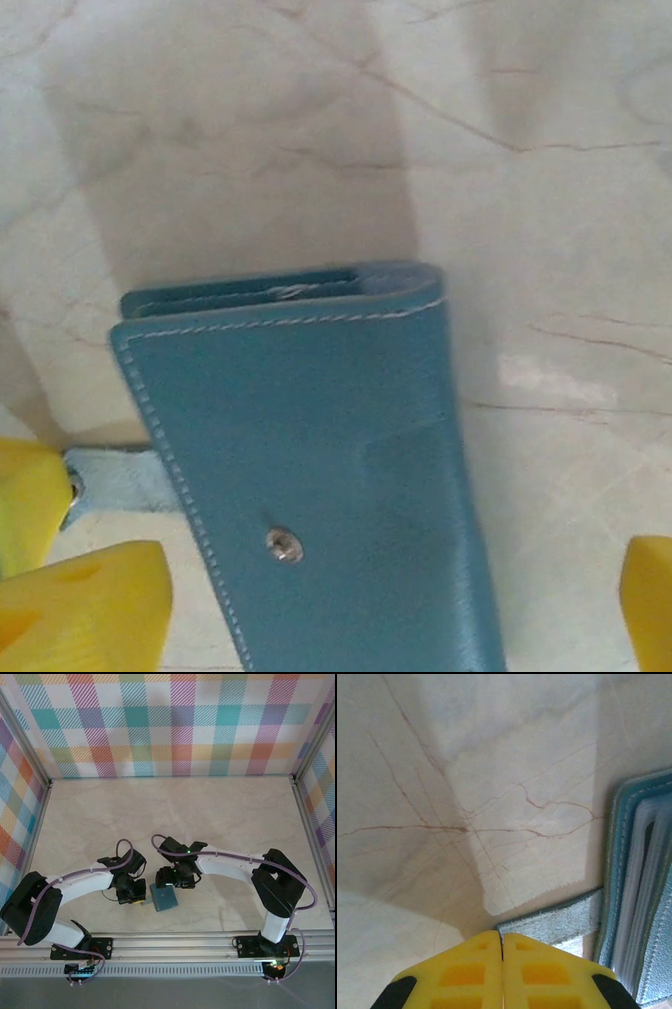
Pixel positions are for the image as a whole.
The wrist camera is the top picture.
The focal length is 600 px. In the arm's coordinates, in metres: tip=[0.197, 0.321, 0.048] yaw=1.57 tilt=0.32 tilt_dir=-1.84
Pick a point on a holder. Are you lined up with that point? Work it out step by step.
Holder: pixel (316, 481)
Going straight down, the gripper lands at: (423, 503)
Offset right in the picture ≈ -0.021 m
Offset up in the picture ≈ 0.001 m
Picture right, in the arm's axes = (cos(yaw), sin(yaw)) = (cos(1.57), sin(1.57)) = (0.001, 1.000)
Picture up, in the arm's axes = (-sin(yaw), cos(yaw)) = (-1.000, 0.001)
Move = offset right * picture right + offset up * picture up = -0.021 * (0.001, 1.000) + 0.001 * (-1.000, 0.001) = (-0.001, -0.021) m
Target = tip + move = (0.197, 0.321) + (-0.001, -0.021) = (0.196, 0.300) m
Length of the move = sqrt((-0.001)^2 + (-0.021)^2) = 0.021 m
Lined up (within 0.02 m)? 0.021 >= 0.02, so no
